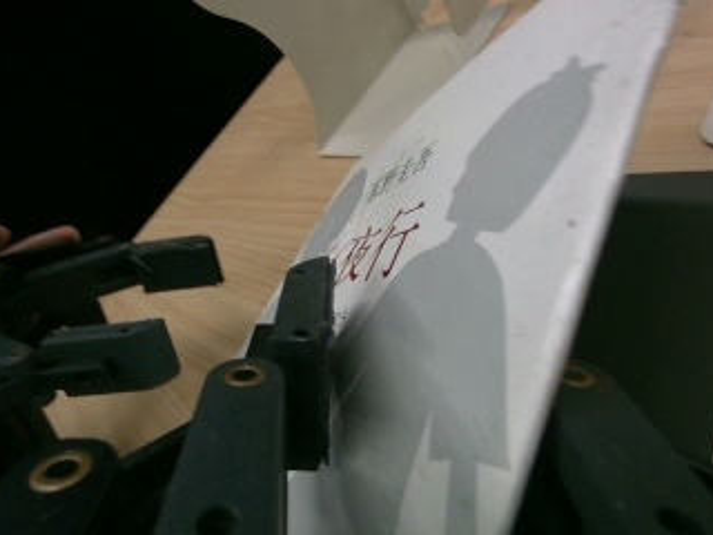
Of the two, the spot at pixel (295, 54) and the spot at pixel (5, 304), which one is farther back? The spot at pixel (295, 54)
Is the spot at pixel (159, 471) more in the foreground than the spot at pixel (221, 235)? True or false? True
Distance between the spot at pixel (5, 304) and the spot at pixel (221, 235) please Approximately 18.0 cm
